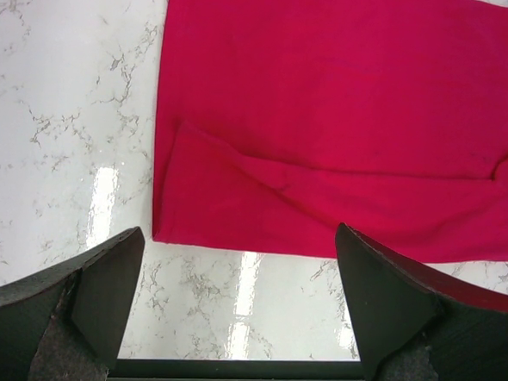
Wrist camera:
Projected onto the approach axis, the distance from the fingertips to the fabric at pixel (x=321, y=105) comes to 0.22 meters.
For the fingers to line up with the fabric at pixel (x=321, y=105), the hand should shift 0.09 meters right.
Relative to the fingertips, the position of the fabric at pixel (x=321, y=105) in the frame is higher.
